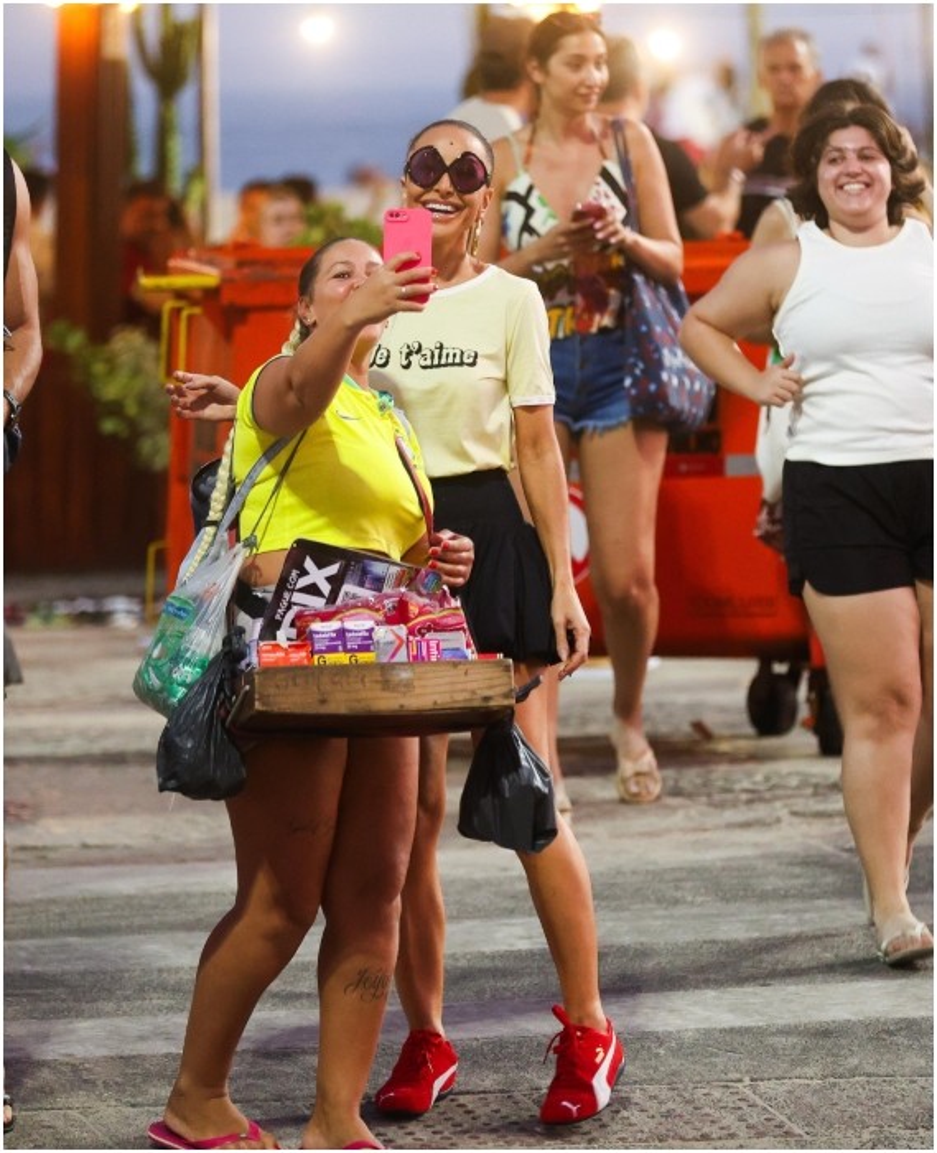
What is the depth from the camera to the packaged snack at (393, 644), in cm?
778.1
